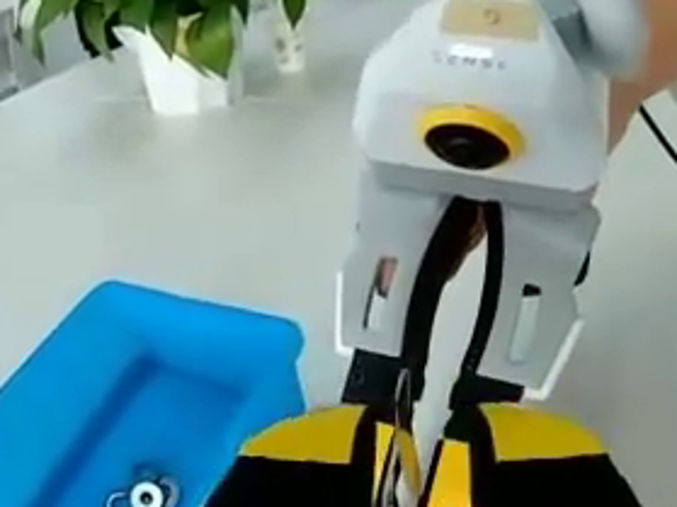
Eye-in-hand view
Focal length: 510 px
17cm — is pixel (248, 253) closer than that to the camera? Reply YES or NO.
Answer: NO
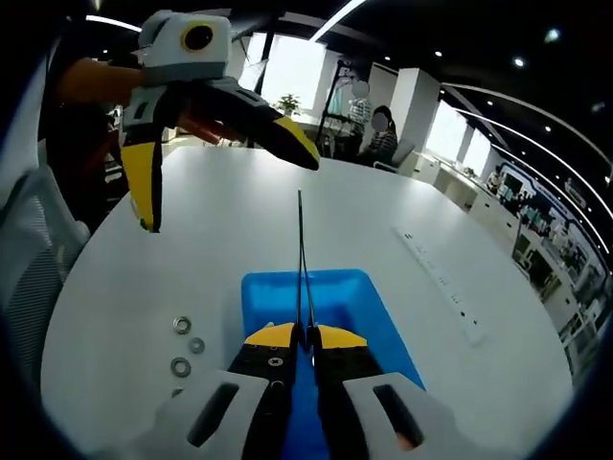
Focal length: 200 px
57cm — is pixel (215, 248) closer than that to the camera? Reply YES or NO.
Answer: YES
